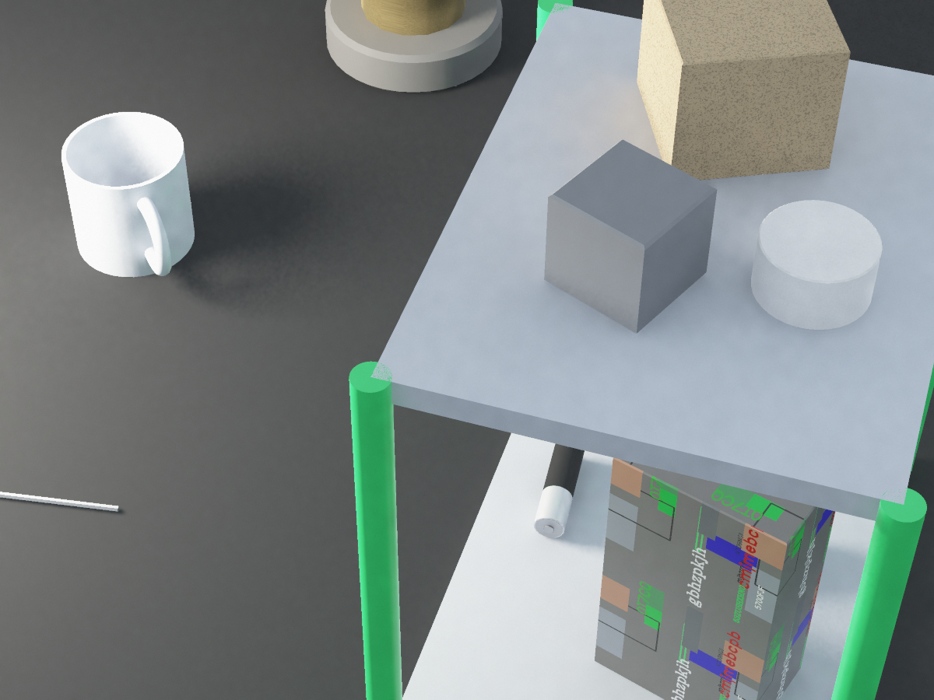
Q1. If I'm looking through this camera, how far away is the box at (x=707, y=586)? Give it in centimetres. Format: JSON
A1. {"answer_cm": 96.5}

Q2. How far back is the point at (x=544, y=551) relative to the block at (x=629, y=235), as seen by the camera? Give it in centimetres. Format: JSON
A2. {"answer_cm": 30.3}

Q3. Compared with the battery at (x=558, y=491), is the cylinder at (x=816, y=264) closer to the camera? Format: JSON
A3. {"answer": true}

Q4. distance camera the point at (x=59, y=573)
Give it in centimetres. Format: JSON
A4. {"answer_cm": 112.7}

